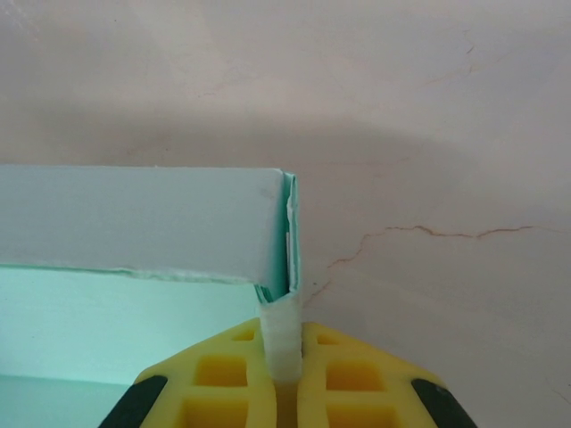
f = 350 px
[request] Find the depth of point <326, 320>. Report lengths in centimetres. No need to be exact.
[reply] 15 cm
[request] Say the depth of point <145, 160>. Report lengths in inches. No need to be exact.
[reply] 7 in
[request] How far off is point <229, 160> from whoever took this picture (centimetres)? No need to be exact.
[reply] 18 cm
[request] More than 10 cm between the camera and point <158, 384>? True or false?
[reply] false
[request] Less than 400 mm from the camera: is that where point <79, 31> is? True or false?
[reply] true
